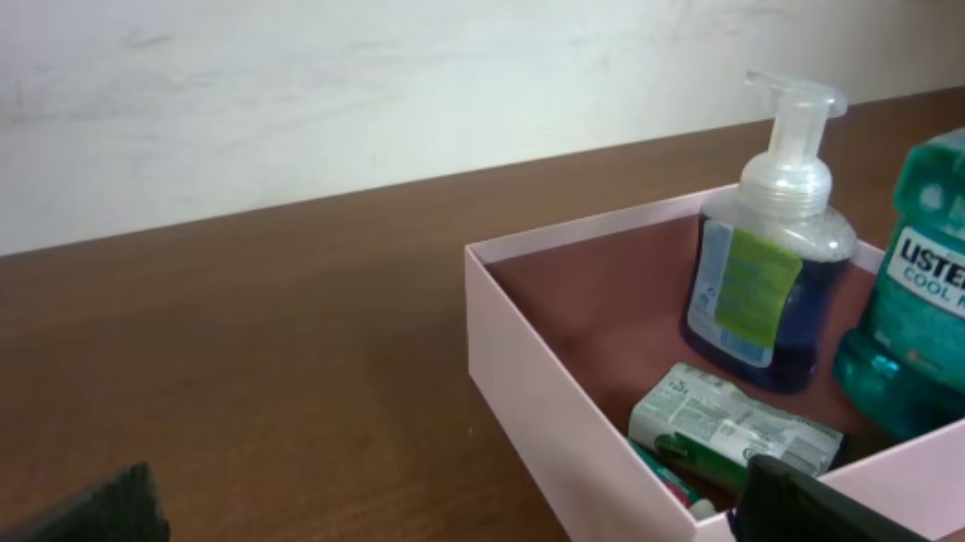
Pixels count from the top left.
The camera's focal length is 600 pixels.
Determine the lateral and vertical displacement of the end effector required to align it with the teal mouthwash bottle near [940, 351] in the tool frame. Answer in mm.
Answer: right: 199 and down: 60
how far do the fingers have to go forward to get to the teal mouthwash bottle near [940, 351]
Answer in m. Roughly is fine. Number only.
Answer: 0.13
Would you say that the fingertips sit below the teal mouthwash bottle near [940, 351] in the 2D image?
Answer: yes
